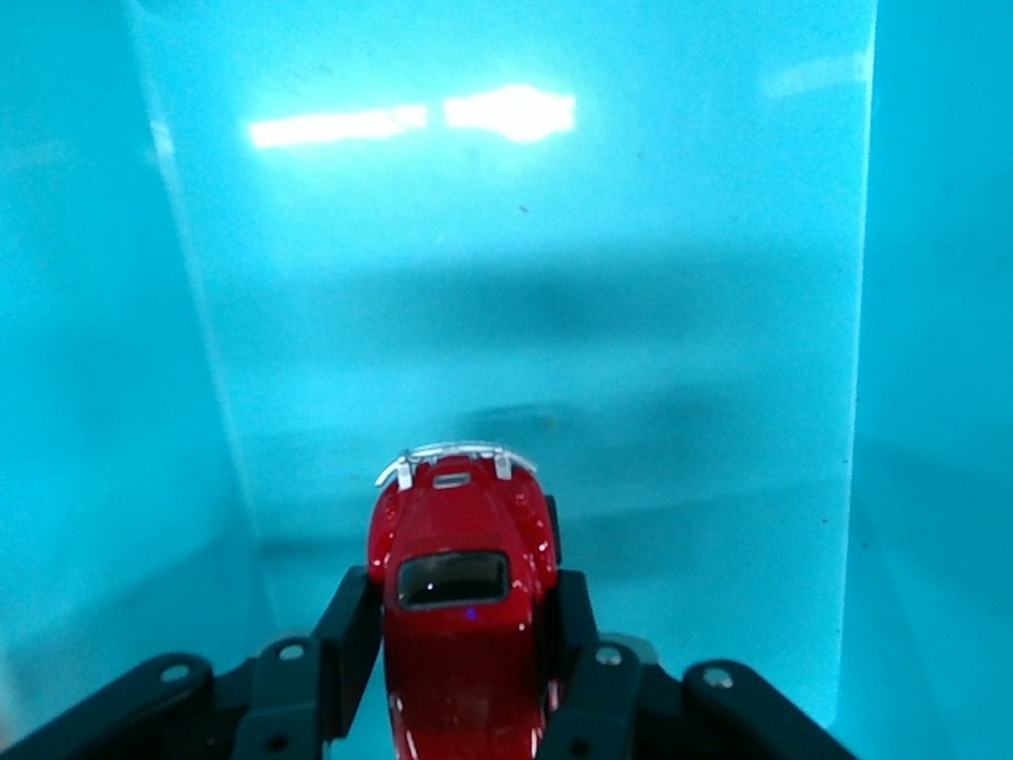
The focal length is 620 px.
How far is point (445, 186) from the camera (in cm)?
19.4
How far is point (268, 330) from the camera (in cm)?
20.4
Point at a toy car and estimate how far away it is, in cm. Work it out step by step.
Location: (462, 529)
Edge pixels: (383, 601), (543, 601)
Size in the image = 543 − 383 = 160 px
Actual size ≈ 3.4 cm
Distance from the camera = focal length × actual size ÷ size in the image = 620 × 3.4 ÷ 160 = 13.2 cm
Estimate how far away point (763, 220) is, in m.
0.20
